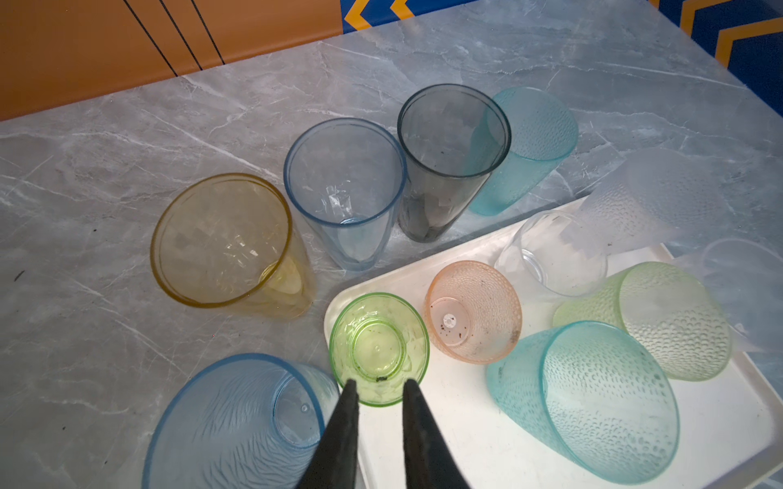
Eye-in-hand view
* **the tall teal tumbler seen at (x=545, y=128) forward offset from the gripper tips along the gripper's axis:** 0.195 metres
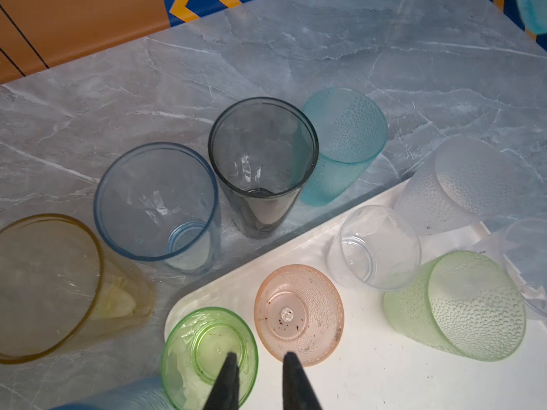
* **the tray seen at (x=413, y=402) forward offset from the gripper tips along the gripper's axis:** 0.099 metres
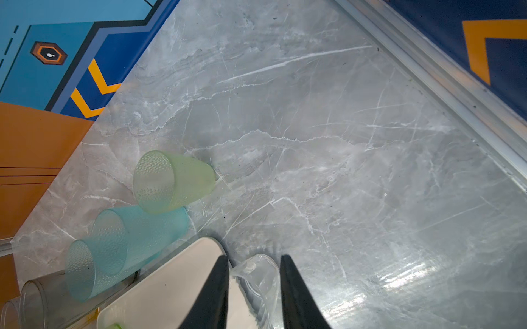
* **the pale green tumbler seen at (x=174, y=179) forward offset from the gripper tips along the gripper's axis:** 0.128 metres
